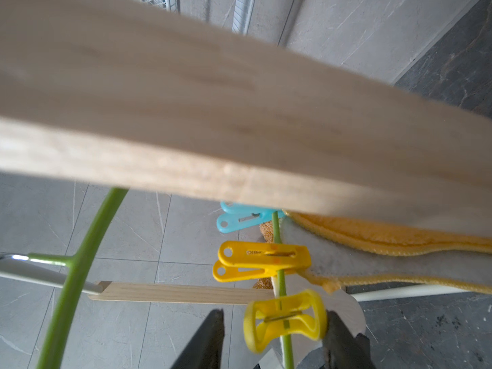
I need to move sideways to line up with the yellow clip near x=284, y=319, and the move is 0.4 cm to the right.
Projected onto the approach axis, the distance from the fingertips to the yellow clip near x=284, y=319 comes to 1.1 cm.
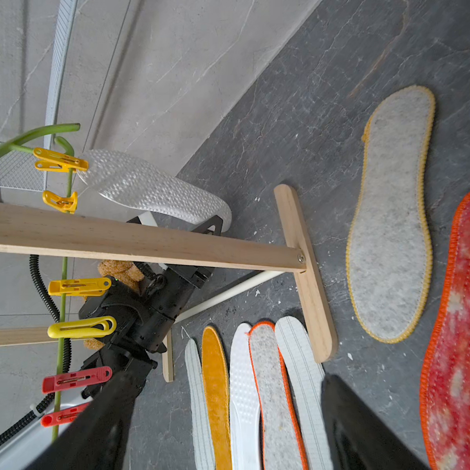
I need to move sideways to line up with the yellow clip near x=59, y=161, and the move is 21.0 cm to the left.
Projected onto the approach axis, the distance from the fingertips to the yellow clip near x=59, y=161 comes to 25.8 cm.
